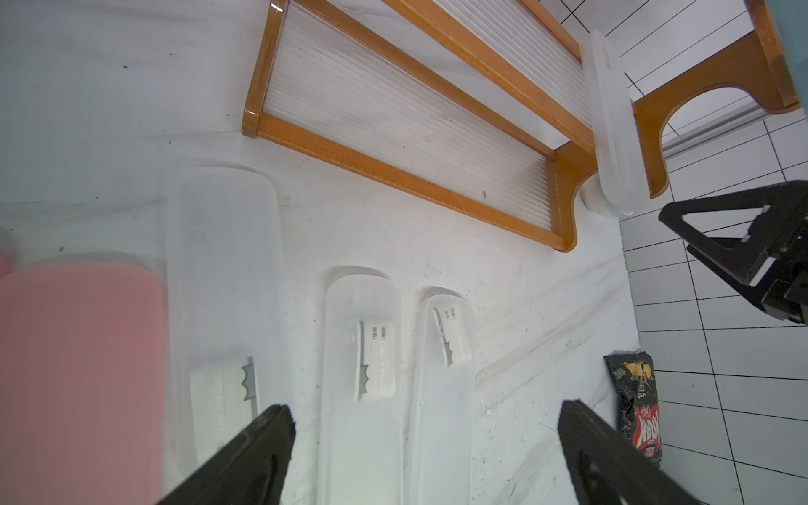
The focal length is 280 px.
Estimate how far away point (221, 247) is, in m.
0.23
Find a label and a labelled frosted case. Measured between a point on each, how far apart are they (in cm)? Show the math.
Label: pixel (377, 362), depth ≈ 28.3 cm
Labelled frosted case: pixel (360, 423), depth ≈ 26.4 cm
Difference in the image plane ≈ 4.9 cm
Depth difference = 28.3 - 26.4 = 1.9 cm
Total distance = √(difference in the image plane² + depth difference²) = √(4.9² + 1.9²) = 5.3 cm
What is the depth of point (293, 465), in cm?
22.8
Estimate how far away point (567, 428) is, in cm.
9.3
